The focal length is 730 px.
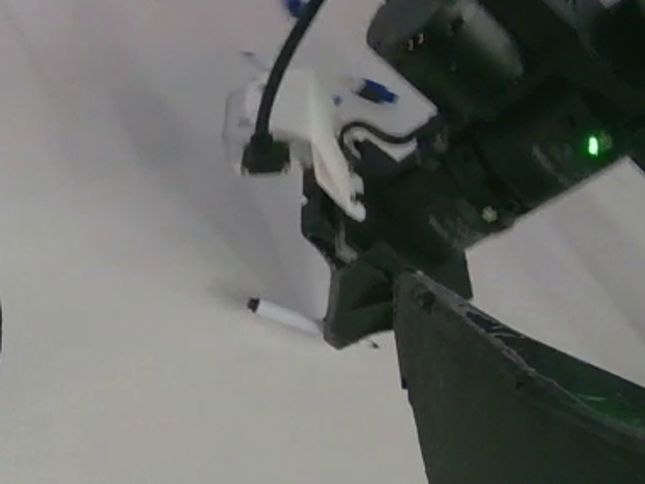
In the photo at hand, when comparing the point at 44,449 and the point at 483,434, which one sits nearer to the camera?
the point at 483,434

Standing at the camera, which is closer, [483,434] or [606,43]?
[483,434]

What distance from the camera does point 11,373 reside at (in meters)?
0.37

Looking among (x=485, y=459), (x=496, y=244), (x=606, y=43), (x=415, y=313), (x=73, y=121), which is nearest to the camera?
(x=485, y=459)

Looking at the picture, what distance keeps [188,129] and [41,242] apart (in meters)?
0.15

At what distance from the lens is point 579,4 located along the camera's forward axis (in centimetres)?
30.3

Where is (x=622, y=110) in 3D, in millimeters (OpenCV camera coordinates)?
(118, -53, 311)

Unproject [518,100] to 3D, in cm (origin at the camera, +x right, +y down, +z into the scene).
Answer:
(8.0, -6.0, 31.8)

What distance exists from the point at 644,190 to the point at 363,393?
1.302ft

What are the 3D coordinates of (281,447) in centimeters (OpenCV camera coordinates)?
(-2.5, 11.8, 42.5)

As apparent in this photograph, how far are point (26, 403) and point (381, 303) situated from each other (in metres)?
0.20

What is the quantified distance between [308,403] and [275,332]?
48 millimetres

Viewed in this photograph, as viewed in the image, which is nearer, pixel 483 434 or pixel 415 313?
pixel 483 434

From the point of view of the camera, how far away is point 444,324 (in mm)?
125

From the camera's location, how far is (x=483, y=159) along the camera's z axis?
33.6cm

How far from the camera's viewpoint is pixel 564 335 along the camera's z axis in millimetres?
576

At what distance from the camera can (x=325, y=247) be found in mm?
366

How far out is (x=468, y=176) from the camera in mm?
342

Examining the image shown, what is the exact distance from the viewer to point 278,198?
523mm

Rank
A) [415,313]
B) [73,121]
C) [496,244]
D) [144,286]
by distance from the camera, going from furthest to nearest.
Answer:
[496,244] > [73,121] > [144,286] > [415,313]

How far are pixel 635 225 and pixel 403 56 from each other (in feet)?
1.53

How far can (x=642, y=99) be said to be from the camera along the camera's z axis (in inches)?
11.86

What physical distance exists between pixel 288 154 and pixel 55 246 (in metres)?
0.18
